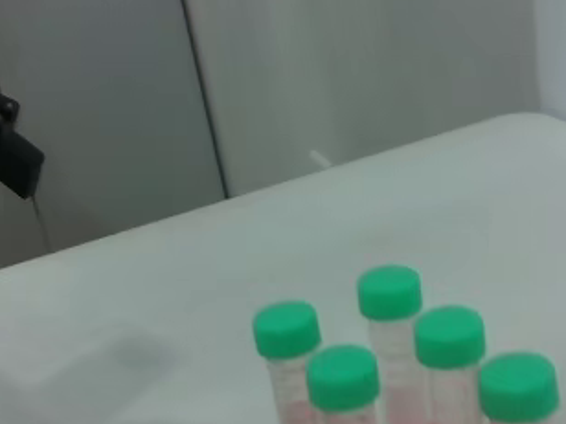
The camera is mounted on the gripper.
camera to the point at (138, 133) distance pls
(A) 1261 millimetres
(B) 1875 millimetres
(B) 1875 millimetres
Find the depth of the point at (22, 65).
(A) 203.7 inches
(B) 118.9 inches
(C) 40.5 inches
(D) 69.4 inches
(D) 69.4 inches
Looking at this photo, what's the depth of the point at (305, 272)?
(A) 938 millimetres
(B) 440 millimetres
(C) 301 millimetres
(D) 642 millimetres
(D) 642 millimetres
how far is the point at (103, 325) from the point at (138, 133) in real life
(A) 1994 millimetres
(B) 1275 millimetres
(B) 1275 millimetres
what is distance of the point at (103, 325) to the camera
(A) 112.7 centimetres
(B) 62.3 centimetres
(B) 62.3 centimetres
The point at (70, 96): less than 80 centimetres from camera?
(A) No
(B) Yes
(A) No
